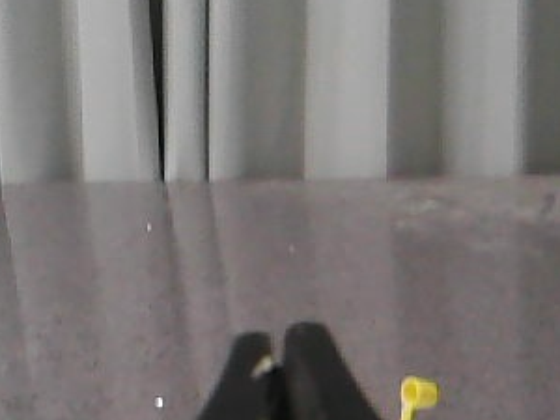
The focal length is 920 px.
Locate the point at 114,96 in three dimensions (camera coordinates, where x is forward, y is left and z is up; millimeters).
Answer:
(1150, 208, 143)

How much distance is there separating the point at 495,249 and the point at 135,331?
1.140 feet

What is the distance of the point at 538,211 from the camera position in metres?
0.970

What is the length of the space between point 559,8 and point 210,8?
413 millimetres

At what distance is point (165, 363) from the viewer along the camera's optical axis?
656 millimetres

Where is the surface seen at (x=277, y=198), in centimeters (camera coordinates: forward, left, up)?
(106.5, 0.3, 1.3)

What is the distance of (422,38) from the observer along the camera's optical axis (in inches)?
43.45

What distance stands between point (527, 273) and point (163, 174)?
1.768 feet

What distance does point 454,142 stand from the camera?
113.8 centimetres

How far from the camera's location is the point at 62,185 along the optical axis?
1.170 m

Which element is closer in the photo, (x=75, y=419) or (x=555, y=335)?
(x=75, y=419)

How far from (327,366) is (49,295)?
724mm

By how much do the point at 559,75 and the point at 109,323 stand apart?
644 millimetres

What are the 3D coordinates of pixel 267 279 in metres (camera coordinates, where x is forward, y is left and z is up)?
(0.809, 0.011, -0.060)

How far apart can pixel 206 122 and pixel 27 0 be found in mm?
271

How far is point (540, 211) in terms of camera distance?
0.969 meters

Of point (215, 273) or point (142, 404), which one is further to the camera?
point (215, 273)

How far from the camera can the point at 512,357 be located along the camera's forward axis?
642 millimetres

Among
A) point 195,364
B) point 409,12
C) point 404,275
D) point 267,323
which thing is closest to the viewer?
point 195,364

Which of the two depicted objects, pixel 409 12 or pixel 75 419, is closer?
pixel 75 419

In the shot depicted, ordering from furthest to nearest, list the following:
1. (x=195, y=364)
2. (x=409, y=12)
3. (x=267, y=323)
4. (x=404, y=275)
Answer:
(x=409, y=12) > (x=404, y=275) > (x=267, y=323) > (x=195, y=364)

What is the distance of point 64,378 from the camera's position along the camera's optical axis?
2.102 ft

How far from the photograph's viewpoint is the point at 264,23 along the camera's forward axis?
3.648 feet
